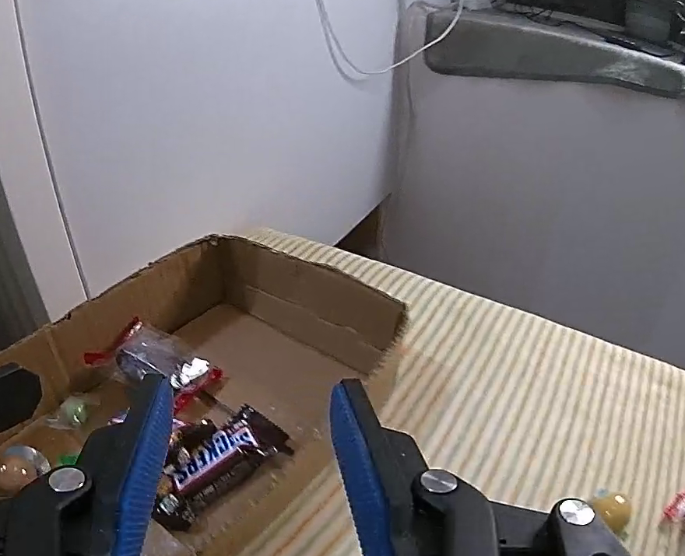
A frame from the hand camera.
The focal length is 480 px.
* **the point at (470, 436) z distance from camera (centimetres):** 27.4
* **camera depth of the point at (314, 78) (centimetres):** 52.5
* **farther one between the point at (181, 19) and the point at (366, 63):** point at (366, 63)
